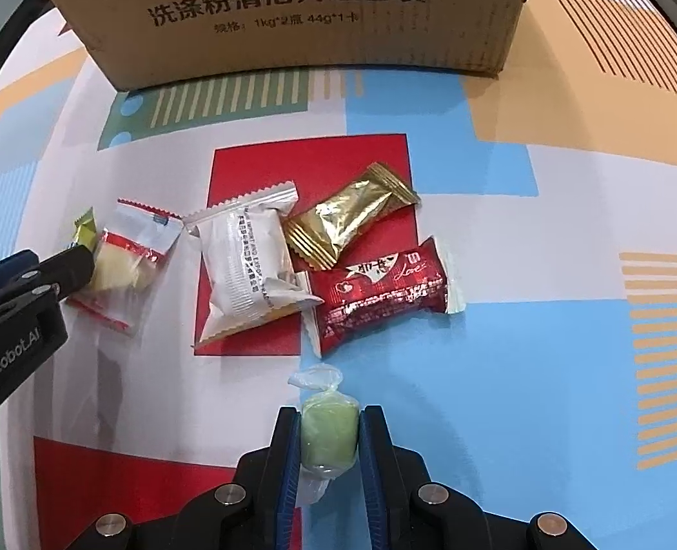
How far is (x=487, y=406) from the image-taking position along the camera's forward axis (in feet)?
0.465

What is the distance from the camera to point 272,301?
13.6 cm

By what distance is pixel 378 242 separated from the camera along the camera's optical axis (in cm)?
16.7

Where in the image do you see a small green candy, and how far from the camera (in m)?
(327, 436), 0.106 m

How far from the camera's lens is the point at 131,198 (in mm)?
189

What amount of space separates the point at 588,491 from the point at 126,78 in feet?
1.058

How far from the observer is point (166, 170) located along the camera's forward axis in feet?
0.627

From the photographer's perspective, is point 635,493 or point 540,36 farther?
point 540,36

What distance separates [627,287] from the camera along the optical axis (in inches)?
5.91

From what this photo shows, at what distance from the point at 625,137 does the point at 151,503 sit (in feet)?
1.013

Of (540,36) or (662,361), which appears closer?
(662,361)

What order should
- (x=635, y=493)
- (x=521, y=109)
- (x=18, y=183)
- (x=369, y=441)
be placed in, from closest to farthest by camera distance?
(x=369, y=441), (x=635, y=493), (x=521, y=109), (x=18, y=183)

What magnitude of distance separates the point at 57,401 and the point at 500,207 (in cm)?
23.6

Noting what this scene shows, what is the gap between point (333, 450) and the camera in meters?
0.105

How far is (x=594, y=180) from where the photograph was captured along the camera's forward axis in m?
0.168

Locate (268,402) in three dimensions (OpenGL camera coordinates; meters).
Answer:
(-0.028, -0.050, -0.150)

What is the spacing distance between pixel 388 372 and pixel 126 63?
0.715 feet

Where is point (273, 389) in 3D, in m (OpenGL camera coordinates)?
(-0.026, -0.045, -0.152)
